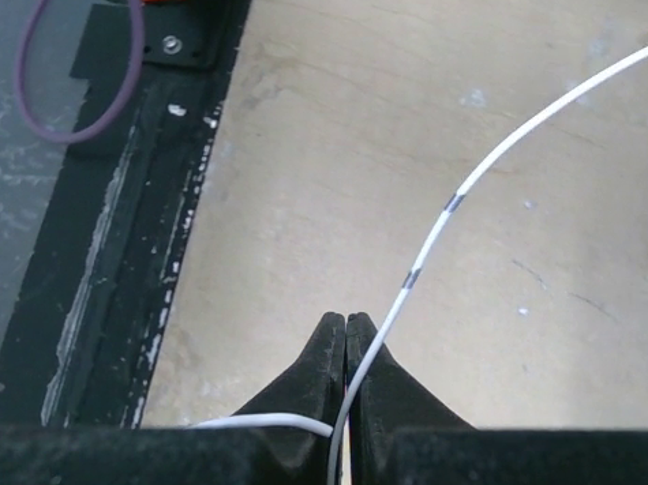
Estimate how far from the lens the spot at pixel (x=113, y=232) is. No need to be exact. Say it as you would aloud.
Forty-three centimetres
Is the spot at pixel (x=497, y=67) nearer than 22 centimetres to the camera or not? (yes/no)
No
Which has the larger distance to the camera, the spot at pixel (x=55, y=309) or the spot at pixel (x=629, y=320)?
The spot at pixel (x=55, y=309)
